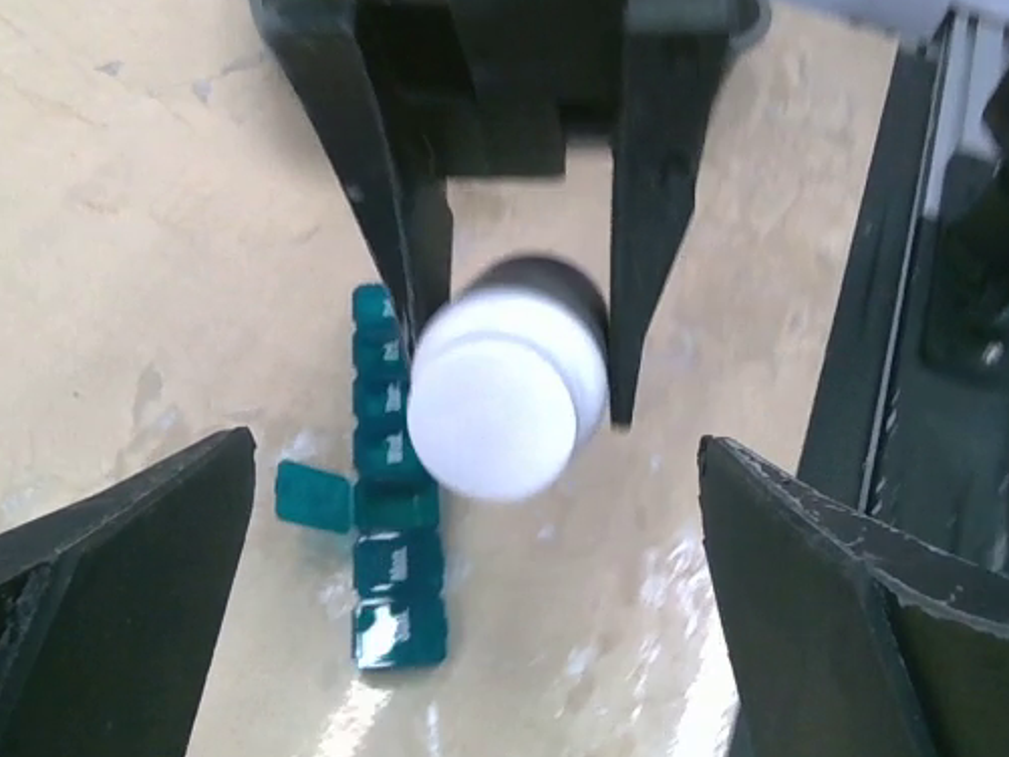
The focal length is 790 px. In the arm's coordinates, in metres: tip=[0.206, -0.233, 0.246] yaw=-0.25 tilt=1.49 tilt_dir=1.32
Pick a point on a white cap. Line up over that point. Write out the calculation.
White cap: at (510, 369)
Where the gripper would land: (479, 711)
Offset right in the picture ≈ 0.007 m
Offset up in the picture ≈ 0.028 m
Picture right, in the arm's axes = (cos(yaw), sin(yaw)) = (cos(-0.25), sin(-0.25)) = (0.969, -0.247)
Picture up, in the arm's axes = (-sin(yaw), cos(yaw)) = (0.247, 0.969)
Move = offset right * picture right + offset up * picture up = 0.007 * (0.969, -0.247) + 0.028 * (0.247, 0.969) = (0.014, 0.025) m
New position = tip + move = (0.206, -0.233) + (0.014, 0.025) = (0.220, -0.208) m
Distance to move = sqrt(0.014^2 + 0.025^2) = 0.029 m
Lined up before the move (within 0.02 m)? 0.029 >= 0.02, so no
